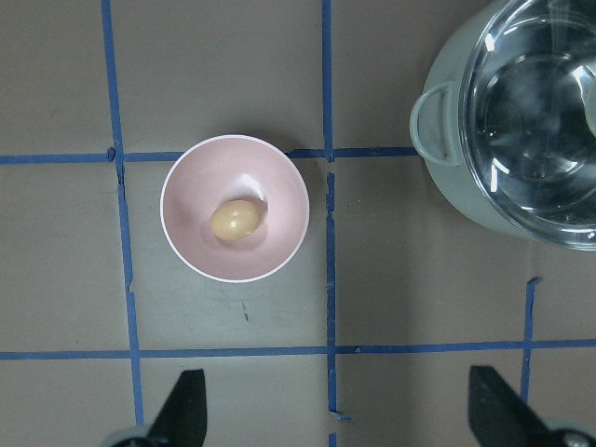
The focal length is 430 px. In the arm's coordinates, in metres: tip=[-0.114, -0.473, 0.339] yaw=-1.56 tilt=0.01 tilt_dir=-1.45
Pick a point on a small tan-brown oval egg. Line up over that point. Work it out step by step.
Small tan-brown oval egg: at (237, 218)
Where the gripper would land: (310, 240)
Gap right in the image ≈ -0.080 m
Gap up in the image ≈ 0.032 m
Image right, in the arm's axes = (cos(yaw), sin(yaw)) = (cos(-1.56), sin(-1.56)) = (0.011, -1.000)
Image up, in the arm's axes = (-sin(yaw), cos(yaw)) = (1.000, 0.011)
Move = gap right × image right + gap up × image up = -0.080 × (0.011, -1.000) + 0.032 × (1.000, 0.011) = (0.031, 0.080) m
Target = tip + move = (-0.114, -0.473) + (0.031, 0.080) = (-0.083, -0.393) m
Distance to move = √(0.031² + 0.080²) = 0.086 m
Lined up before the move (within 0.02 m)? 0.086 ≥ 0.02, so no
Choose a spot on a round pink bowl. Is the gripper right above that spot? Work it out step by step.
Round pink bowl: at (226, 168)
Where the gripper would land: (310, 240)
Gap right in the image ≈ -0.092 m
Gap up in the image ≈ 0.086 m
Image right, in the arm's axes = (cos(yaw), sin(yaw)) = (cos(-1.56), sin(-1.56)) = (0.011, -1.000)
Image up, in the arm's axes = (-sin(yaw), cos(yaw)) = (1.000, 0.011)
Move = gap right × image right + gap up × image up = -0.092 × (0.011, -1.000) + 0.086 × (1.000, 0.011) = (0.085, 0.093) m
Target = tip + move = (-0.114, -0.473) + (0.085, 0.093) = (-0.029, -0.380) m
Distance to move = √(0.085² + 0.093²) = 0.126 m
Lined up (within 0.02 m)? 0.126 ≥ 0.02, so no
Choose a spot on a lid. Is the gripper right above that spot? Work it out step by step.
Lid: at (528, 90)
Where the gripper would land: (310, 240)
Gap right in the image ≈ 0.223 m
Gap up in the image ≈ 0.156 m
Image right, in the arm's axes = (cos(yaw), sin(yaw)) = (cos(-1.56), sin(-1.56)) = (0.011, -1.000)
Image up, in the arm's axes = (-sin(yaw), cos(yaw)) = (1.000, 0.011)
Move = gap right × image right + gap up × image up = 0.223 × (0.011, -1.000) + 0.156 × (1.000, 0.011) = (0.158, -0.221) m
Target = tip + move = (-0.114, -0.473) + (0.158, -0.221) = (0.044, -0.694) m
Distance to move = √(0.158² + (-0.221)²) = 0.272 m
Lined up (within 0.02 m)? 0.272 ≥ 0.02, so no
